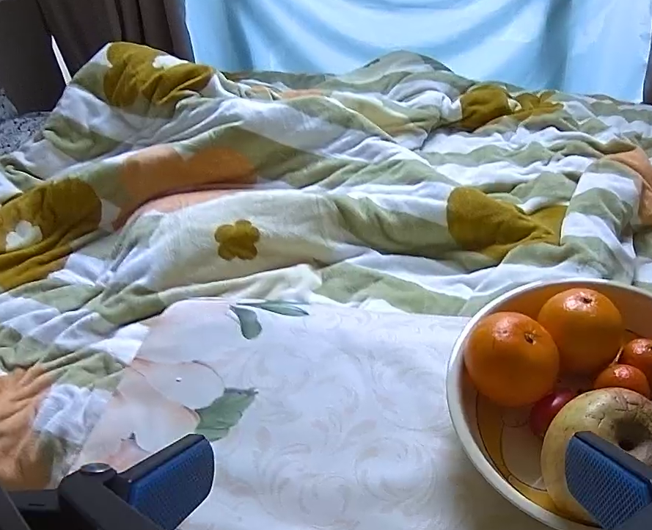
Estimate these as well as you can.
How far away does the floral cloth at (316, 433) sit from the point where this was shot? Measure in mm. 319 mm
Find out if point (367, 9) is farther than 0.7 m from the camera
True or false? True
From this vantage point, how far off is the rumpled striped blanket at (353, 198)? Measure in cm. 78.7 cm
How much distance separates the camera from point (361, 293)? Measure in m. 0.682 m
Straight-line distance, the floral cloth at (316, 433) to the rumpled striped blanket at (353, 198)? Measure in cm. 50.9 cm
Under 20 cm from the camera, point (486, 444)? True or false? False
